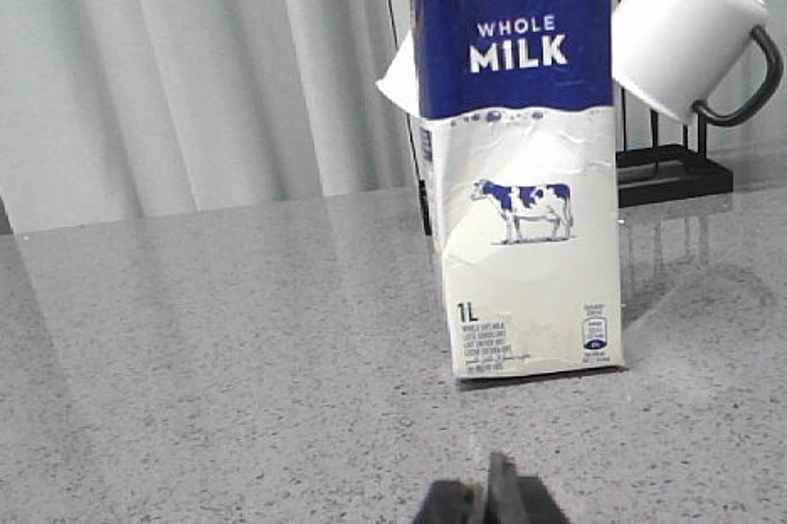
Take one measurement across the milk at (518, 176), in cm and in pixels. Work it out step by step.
True size ≈ 7.2 cm
Edges: (432, 179), (616, 173)
Size in the image = √((616 − 432)² + (179 − 173)²) = 184 px
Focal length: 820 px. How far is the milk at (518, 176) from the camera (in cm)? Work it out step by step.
Depth = focal length × true size / size in the image = 820 × 7.2 / 184 = 32.1 cm
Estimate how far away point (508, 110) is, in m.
0.31
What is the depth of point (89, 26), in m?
0.70
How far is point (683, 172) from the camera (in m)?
0.66
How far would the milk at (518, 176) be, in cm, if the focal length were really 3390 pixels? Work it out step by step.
Depth = focal length × true size / size in the image = 3390 × 7.2 / 184 = 132.7 cm
